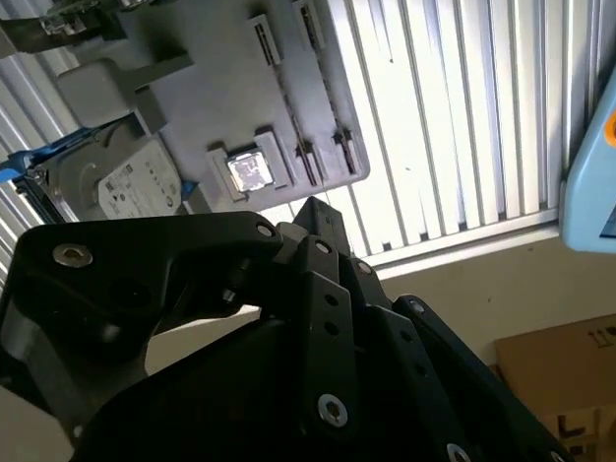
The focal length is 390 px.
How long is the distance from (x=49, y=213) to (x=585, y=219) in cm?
42.7

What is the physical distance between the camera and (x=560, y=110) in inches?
13.38

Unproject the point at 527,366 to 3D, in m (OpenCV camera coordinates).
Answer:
(0.784, 0.485, 1.377)

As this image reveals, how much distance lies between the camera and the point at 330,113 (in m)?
0.336

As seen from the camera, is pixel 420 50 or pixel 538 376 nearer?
pixel 420 50

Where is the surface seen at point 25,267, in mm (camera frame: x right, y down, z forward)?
(-48, 6, 65)

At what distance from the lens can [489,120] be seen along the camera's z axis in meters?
0.346

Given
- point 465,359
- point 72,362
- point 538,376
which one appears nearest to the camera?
point 72,362

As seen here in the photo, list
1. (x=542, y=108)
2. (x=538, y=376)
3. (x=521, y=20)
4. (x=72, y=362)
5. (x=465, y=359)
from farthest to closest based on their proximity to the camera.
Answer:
(x=538, y=376)
(x=542, y=108)
(x=521, y=20)
(x=465, y=359)
(x=72, y=362)

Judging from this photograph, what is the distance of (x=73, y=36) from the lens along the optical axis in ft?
0.854

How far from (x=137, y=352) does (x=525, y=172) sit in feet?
1.278

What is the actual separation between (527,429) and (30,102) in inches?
16.72

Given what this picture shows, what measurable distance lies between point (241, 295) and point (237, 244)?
16mm

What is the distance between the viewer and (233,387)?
0.067m

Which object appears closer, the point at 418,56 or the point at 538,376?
the point at 418,56

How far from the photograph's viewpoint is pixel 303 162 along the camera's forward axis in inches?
13.34

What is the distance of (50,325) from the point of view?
0.222 feet

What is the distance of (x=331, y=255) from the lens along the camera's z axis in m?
0.119

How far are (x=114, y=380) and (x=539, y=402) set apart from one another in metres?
1.498

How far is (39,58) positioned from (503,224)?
0.453 metres

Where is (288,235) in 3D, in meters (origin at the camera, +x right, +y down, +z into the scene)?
(-0.006, 0.002, 0.129)

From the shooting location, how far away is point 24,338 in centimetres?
7.0

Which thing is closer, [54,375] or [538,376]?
[54,375]
